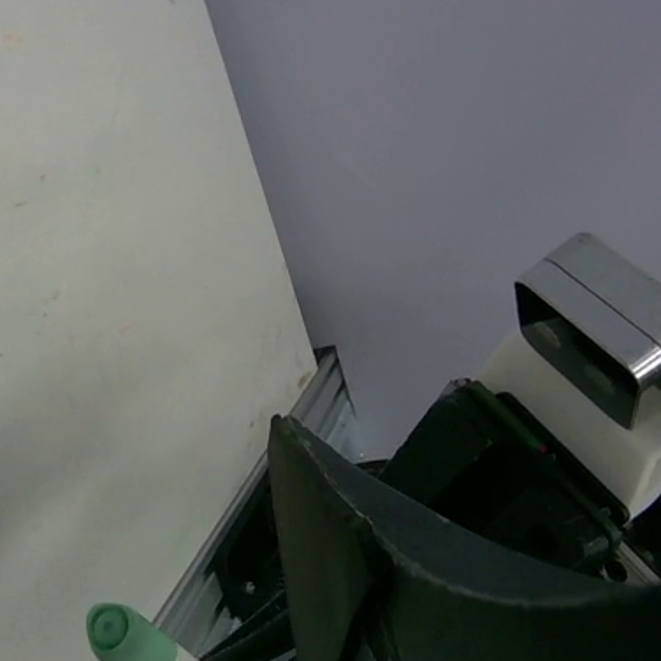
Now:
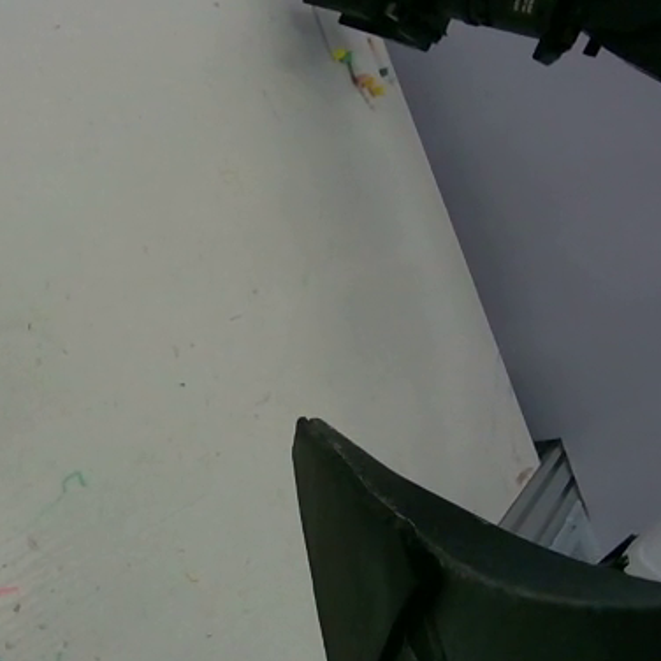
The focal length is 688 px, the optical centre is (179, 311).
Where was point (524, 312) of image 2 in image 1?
[308, 225]
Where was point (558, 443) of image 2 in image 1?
[332, 350]
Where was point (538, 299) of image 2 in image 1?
[321, 213]
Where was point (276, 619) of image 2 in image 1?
[68, 531]
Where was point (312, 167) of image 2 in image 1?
[107, 51]
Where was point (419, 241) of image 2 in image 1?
[214, 146]
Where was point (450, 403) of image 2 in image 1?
[241, 310]
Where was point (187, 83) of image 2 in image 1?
out of view
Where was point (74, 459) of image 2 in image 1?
out of view
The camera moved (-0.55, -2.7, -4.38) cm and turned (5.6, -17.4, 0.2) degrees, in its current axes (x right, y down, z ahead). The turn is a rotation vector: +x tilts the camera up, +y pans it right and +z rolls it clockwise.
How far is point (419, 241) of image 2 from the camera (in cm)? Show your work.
In image 1: (214, 146)
Lens distortion: small
Corrected for the turn = (214, 146) rotated by (-5.6, 17.4, -0.2) degrees = (430, 207)
Disparity in y = 207 - 241 = -34 px
Pixels from centre = 207 - 311 = -104 px
Depth = (focal length · move down - pixels from centre · move ahead) / disparity = (688 · (-2.7) - (-104) · (-4.38)) / (-34) = (-1857.6 - 455.52) / (-34) = -2313.12 / (-34) = 68.0 cm
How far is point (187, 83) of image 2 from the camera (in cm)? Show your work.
In image 1: out of view, so can't triangulate
Estimated depth ≈ 49.4 cm
